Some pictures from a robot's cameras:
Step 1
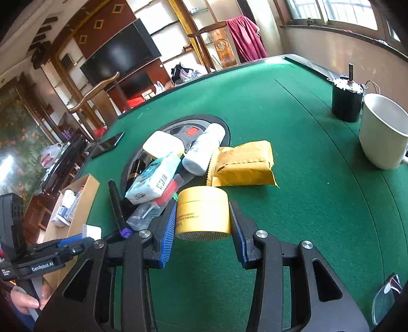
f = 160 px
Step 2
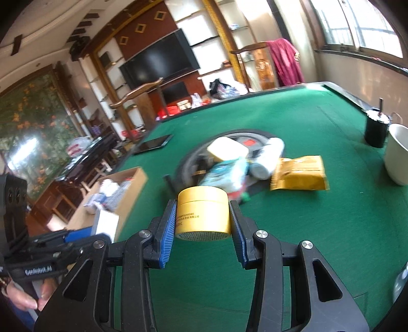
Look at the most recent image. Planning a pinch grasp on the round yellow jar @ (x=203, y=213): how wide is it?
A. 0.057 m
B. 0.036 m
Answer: B
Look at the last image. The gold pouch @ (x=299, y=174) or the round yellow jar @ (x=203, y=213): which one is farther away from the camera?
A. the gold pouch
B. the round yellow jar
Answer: A
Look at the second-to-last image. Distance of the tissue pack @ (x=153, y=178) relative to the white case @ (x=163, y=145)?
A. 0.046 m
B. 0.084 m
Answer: B
